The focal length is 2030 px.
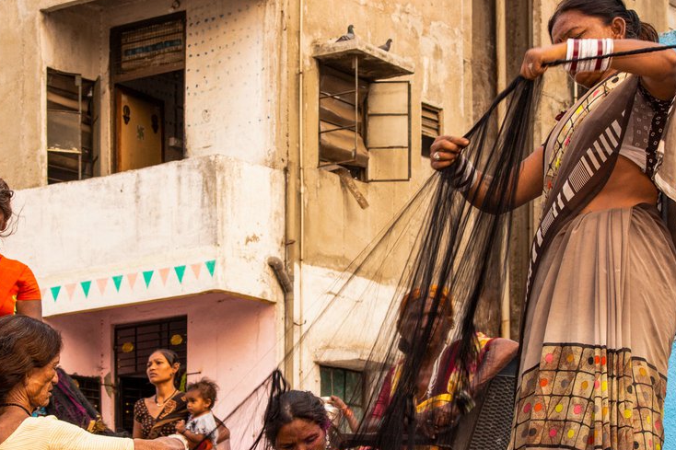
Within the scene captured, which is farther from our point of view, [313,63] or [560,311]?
[313,63]

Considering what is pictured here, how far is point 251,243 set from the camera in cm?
2095

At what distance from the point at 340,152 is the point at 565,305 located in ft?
54.7

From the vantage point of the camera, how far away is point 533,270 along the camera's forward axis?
21.1ft

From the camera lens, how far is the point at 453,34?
2541cm

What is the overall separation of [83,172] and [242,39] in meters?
2.93

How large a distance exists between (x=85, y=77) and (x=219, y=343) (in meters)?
3.96

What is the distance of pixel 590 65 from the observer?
5.86 metres

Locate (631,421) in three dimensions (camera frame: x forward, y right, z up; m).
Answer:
(5.84, 0.84, -0.56)

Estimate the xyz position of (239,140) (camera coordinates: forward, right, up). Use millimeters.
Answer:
(21906, -1057, 913)

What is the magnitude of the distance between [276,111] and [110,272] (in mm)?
2458

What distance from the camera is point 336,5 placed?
22.8 m

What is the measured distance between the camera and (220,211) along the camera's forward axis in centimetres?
2052

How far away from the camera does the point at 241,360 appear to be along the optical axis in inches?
838

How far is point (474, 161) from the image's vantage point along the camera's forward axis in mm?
6615

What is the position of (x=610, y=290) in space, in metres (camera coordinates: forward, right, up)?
(5.98, 0.80, -0.19)

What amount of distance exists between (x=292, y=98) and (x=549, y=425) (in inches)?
636

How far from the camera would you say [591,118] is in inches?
246

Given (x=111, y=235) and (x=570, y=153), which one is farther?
(x=111, y=235)

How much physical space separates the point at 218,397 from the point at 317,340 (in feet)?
42.3

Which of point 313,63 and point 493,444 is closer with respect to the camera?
point 493,444
